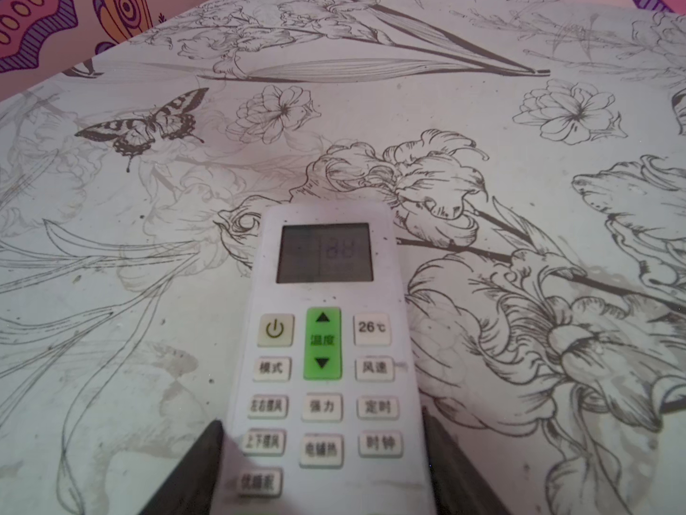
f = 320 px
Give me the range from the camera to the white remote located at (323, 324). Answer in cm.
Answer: ~9.7 cm
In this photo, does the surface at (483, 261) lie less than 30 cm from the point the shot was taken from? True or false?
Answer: True
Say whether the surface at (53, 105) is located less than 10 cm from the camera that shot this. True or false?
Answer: False
